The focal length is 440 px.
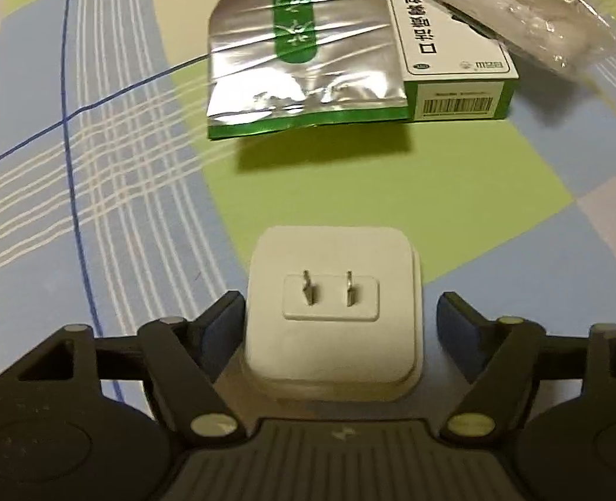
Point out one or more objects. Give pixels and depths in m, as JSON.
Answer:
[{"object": "white two-prong plug adapter", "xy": [330, 318], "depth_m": 0.134}, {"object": "silver-green foil pouch", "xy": [305, 30], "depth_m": 0.173}, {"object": "white-green box", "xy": [445, 52], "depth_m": 0.179}]

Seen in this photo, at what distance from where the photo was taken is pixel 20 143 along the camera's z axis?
0.222 m

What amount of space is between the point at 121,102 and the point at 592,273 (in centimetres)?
25.8

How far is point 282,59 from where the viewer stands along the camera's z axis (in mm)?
172

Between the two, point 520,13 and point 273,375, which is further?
point 520,13

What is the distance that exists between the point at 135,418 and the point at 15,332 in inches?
6.49

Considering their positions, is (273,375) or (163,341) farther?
(273,375)

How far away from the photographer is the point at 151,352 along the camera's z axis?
0.088 meters

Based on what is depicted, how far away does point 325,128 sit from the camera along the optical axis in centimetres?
20.4

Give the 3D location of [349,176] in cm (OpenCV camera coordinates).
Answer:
(1.9, -3.3, 19.4)

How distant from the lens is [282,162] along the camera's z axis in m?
0.200

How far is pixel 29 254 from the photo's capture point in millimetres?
195

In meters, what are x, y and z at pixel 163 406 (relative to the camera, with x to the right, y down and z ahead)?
(-0.025, 0.028, 0.071)

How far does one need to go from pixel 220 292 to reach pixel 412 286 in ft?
0.267

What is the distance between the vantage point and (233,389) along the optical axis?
6.36 inches

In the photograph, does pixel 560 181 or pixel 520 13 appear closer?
pixel 520 13

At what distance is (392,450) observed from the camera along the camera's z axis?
5.9 cm

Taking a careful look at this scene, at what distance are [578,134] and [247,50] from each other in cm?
16.9
